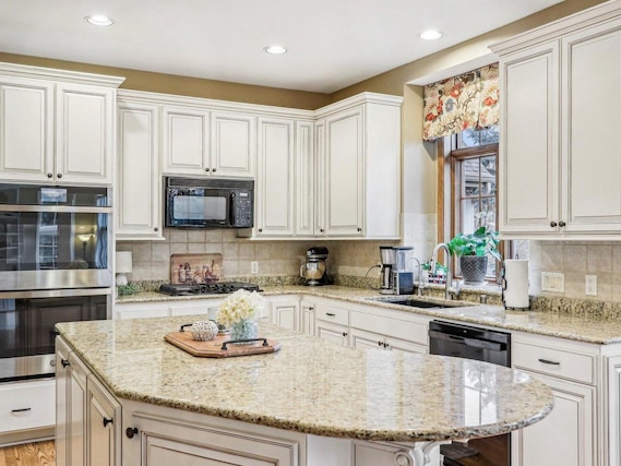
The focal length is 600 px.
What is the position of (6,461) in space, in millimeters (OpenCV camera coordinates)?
(-1845, 1383, 3667)

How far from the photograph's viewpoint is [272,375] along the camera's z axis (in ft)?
6.26

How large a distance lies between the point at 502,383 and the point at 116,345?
1.51 m

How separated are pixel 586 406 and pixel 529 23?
2265mm

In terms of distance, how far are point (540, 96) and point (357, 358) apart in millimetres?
1847

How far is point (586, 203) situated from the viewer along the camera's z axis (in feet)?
9.46

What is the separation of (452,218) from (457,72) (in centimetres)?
110

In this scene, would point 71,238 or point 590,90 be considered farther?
point 71,238

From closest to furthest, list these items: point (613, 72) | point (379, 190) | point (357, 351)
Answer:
1. point (357, 351)
2. point (613, 72)
3. point (379, 190)

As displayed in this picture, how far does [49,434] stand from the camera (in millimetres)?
4046

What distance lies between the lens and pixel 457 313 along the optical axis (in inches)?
130

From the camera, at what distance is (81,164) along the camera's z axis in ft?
13.4

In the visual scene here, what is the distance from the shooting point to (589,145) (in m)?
2.87

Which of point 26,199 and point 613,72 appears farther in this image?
point 26,199

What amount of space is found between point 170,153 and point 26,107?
1047 mm

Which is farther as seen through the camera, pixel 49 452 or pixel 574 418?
pixel 49 452

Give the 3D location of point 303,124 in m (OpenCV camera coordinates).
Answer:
(-0.06, -0.93, 5.17)

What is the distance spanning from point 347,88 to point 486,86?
159cm

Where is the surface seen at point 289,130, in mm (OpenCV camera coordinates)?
(-176, -873, 5102)

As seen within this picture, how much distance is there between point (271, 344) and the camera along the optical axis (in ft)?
7.65

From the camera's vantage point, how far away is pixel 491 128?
4.19 m

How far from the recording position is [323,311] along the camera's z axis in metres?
4.55

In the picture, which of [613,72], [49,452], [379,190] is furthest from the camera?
[379,190]
